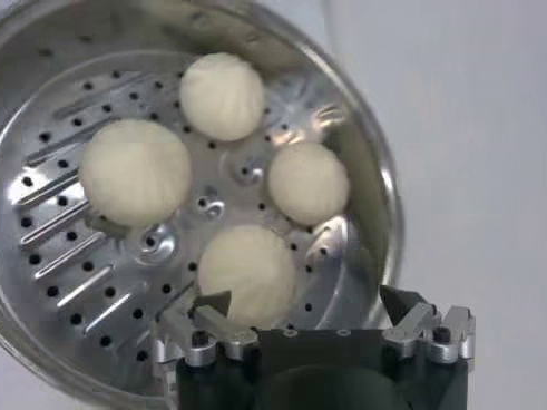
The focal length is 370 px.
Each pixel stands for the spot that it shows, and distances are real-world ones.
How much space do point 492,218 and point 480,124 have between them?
0.357 feet

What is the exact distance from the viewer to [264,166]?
1.093 ft

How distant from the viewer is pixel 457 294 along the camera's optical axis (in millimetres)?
416

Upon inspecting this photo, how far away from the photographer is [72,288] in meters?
0.242

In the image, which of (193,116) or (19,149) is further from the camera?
(193,116)

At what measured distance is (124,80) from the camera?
1.002ft

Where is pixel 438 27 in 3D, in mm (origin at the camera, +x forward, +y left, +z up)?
(462, -212, 228)

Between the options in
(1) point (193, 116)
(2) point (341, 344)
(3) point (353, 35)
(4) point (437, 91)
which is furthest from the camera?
(3) point (353, 35)

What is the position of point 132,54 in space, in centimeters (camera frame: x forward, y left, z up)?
(31.1, 11.7, 12.5)

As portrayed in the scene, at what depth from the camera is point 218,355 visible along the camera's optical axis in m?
0.151

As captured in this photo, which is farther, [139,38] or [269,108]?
[269,108]

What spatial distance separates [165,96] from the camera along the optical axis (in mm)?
317

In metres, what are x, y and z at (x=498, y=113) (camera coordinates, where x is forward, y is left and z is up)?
(0.388, -0.246, 0.100)

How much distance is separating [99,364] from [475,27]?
496mm

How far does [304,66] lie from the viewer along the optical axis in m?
0.324

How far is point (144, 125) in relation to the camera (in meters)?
0.257

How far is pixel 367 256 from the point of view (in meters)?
0.311

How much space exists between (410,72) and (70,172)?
1.438ft

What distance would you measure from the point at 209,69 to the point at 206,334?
221 millimetres

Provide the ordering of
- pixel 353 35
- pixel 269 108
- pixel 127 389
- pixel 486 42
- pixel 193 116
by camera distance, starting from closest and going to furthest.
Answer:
pixel 127 389, pixel 193 116, pixel 269 108, pixel 486 42, pixel 353 35

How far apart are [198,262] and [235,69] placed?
15.7cm

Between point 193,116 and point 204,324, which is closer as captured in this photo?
point 204,324

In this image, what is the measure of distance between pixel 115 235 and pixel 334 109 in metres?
0.214
